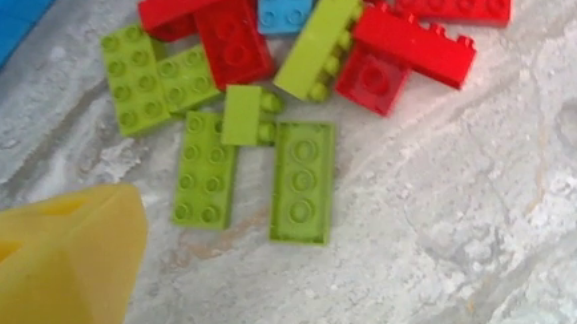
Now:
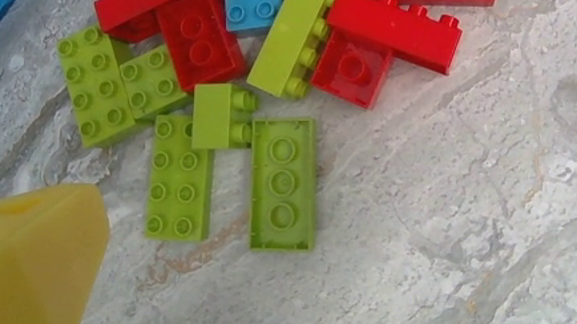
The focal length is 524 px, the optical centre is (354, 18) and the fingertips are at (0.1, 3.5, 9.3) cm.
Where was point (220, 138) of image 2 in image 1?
[248, 136]
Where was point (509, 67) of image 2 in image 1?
[518, 86]
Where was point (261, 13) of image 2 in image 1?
[291, 19]
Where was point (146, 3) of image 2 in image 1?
[186, 6]
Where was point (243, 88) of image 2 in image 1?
[271, 90]
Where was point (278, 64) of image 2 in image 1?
[304, 70]
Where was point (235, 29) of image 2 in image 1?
[267, 32]
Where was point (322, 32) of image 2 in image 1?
[346, 43]
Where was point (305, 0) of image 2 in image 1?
[333, 13]
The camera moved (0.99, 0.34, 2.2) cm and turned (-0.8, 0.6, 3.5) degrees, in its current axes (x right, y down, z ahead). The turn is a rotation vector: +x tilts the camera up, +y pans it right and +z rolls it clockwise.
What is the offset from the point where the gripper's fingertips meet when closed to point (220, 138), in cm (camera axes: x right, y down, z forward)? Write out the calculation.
In image 1: (248, 136)
Lens distortion: small
Corrected for the turn = (248, 136) rotated by (0.8, -0.6, -3.5) degrees = (250, 135)
Parallax in x = 250 - 220 = 30 px
Pixels from centre = 250 - 354 = -104 px
Depth = (focal length * move right - pixels from centre * move ahead) / parallax = (524 * 0.99 - (-104) * 2.2) / 30 = (518.76 - (-228.8)) / 30 = 747.56 / 30 = 24.9 cm
Right of the camera = (x - centre x) * depth / focal length = (220 - 354) * 24.9 / 524 = -6.4 cm
Down from the camera = (y - centre y) * depth / focal length = (138 - 18) * 24.9 / 524 = 5.7 cm
Offset = (right, down, depth) - fingertips = (-6.4, 5.7, 24.9) - (0.1, 3.5, 9.3) = (-6.5, 2.2, 15.6) cm
Would closing now pinch that exact spot? no
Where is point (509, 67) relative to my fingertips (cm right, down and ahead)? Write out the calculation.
In image 1: (518, 86)
Lens distortion: small
Corrected for the turn = (518, 86) rotated by (0.8, -0.6, -3.5) degrees = (515, 68)
Parallax in x = 515 - 509 = 6 px, too small to triangulate
Depth by eye ≈ 26.7 cm
Right of the camera = (x - centre x) * depth / focal length = (509 - 354) * 26.7 / 524 = 7.9 cm
Down from the camera = (y - centre y) * depth / focal length = (67 - 18) * 26.7 / 524 = 2.5 cm
Offset = (right, down, depth) - fingertips = (7.9, 2.5, 26.7) - (0.1, 3.5, 9.3) = (7.8, -1.0, 17.4) cm
Would closing now pinch that exact spot? no
